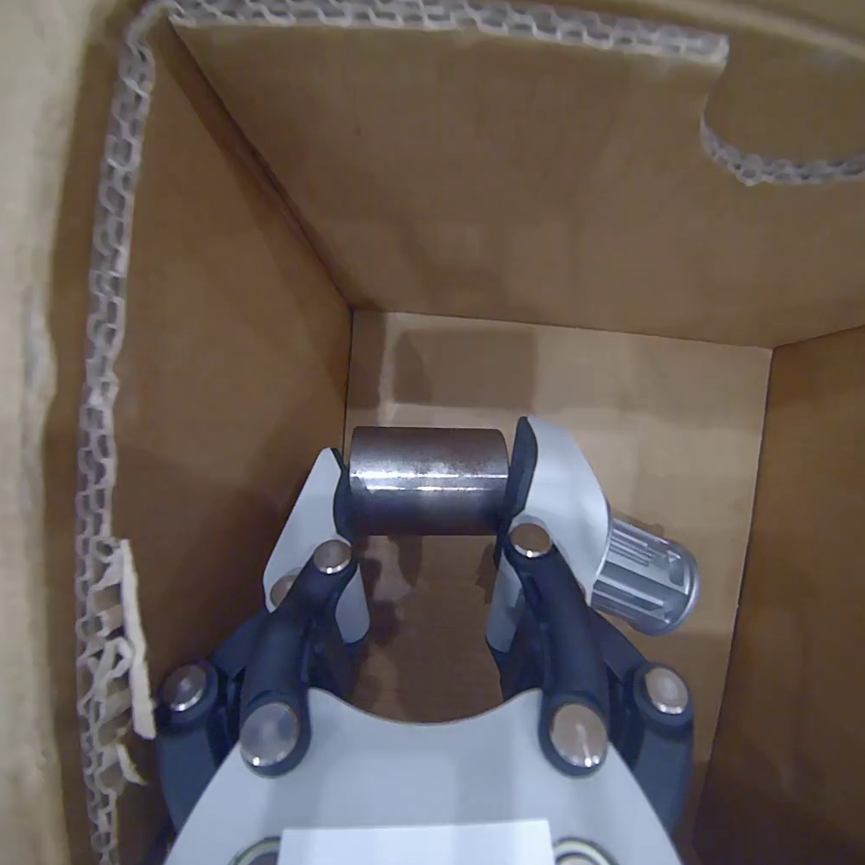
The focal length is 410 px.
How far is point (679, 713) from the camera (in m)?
0.061
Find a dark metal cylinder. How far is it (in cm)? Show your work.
Position in the image: (423, 481)
Endpoints: (428, 428), (428, 534)
Size in the image = 534 − 428 = 106 px
True size ≈ 3.1 cm
Depth = focal length × true size ÷ size in the image = 410 × 3.1 ÷ 106 = 12.0 cm
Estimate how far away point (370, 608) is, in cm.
21.0
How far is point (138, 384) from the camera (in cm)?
6.9
